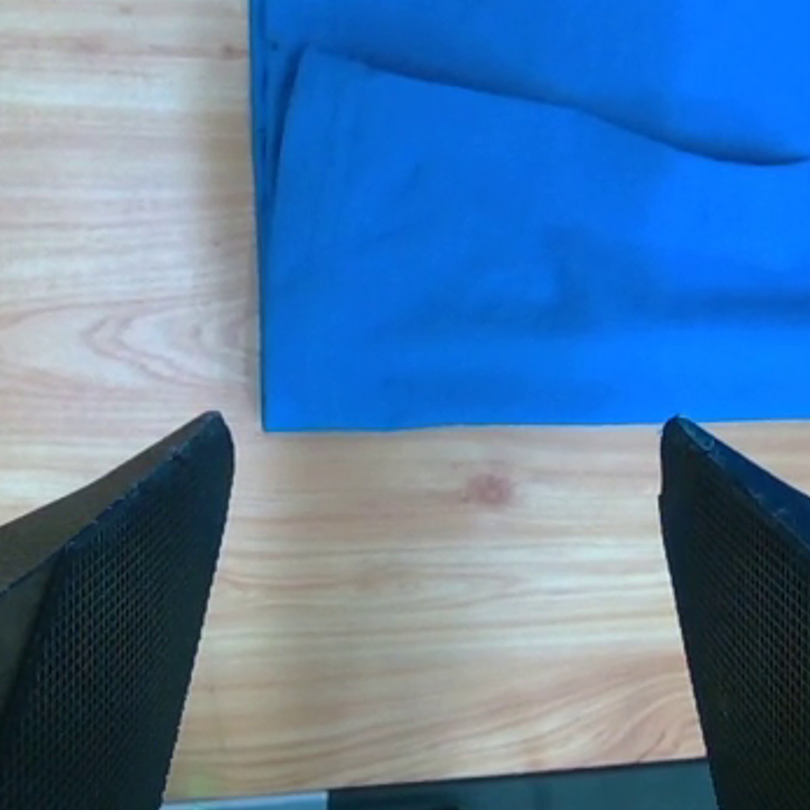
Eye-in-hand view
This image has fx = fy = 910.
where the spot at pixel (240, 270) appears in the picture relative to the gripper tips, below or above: above
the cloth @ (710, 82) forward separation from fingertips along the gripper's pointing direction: 15.1 cm
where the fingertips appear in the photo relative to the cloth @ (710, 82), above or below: below
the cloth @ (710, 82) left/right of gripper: right
